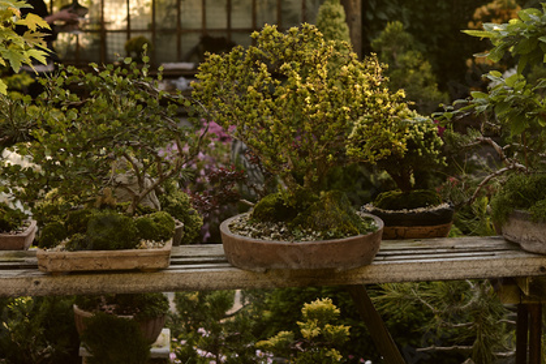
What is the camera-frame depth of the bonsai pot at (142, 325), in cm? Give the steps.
Edges: (74, 320), (161, 331)
Physical span across the view ≈ 31.3 cm
Span in the image = √((161 − 74)² + (331 − 320)²) = 88 px
Focal length ≈ 990 px
Depth = focal length × physical span ÷ span in the image = 990 × 31.3 ÷ 88 = 352.1 cm
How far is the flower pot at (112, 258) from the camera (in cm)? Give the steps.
Edges: (38, 263), (170, 254)
Physical span across the view ≈ 39.0 cm
Span in the image = √((170 − 38)² + (263 − 254)²) = 132 px
Depth = focal length × physical span ÷ span in the image = 990 × 39.0 ÷ 132 = 292.5 cm
